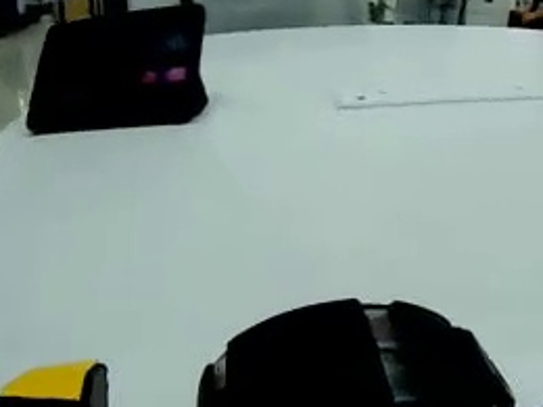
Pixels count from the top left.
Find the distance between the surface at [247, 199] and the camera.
32.5 cm
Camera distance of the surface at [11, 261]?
27.5 cm
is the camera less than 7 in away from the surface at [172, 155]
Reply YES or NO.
NO
